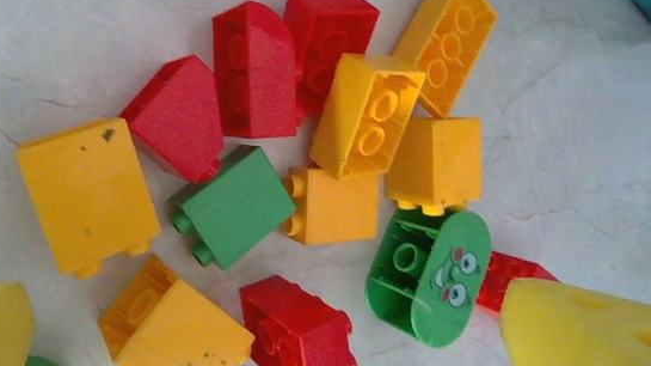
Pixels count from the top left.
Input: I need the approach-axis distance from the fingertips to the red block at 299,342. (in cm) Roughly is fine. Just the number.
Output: 4
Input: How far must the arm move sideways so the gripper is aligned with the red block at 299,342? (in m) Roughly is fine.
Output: 0.01 to the right
